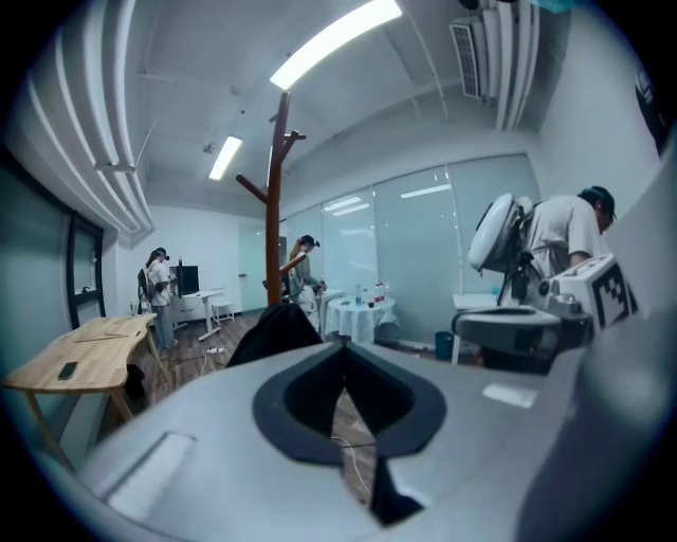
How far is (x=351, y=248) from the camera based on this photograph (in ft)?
8.694

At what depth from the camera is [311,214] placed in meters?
3.239

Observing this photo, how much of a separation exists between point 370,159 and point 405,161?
0.625 m

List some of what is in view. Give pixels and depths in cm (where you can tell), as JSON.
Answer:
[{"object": "garment", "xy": [276, 329]}, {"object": "rack", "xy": [273, 213], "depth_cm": 36.0}]

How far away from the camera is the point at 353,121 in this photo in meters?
2.090

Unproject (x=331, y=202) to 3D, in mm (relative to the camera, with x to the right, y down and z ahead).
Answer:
(-154, -1219, 2910)

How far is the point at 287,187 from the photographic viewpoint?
374.7cm

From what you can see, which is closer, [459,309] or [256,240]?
[459,309]

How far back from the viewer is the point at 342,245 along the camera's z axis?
2.765 metres

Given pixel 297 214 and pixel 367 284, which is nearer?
pixel 367 284

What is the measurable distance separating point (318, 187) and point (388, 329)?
295.0 centimetres

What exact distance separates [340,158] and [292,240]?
2066 millimetres

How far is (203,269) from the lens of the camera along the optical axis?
3.014 metres

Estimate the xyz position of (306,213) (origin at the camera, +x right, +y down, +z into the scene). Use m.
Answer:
(-0.729, -1.165, 3.337)

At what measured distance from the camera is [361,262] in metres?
2.543

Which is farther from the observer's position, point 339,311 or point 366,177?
point 366,177

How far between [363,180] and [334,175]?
2.234 feet

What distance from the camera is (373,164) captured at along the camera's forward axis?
2.380m
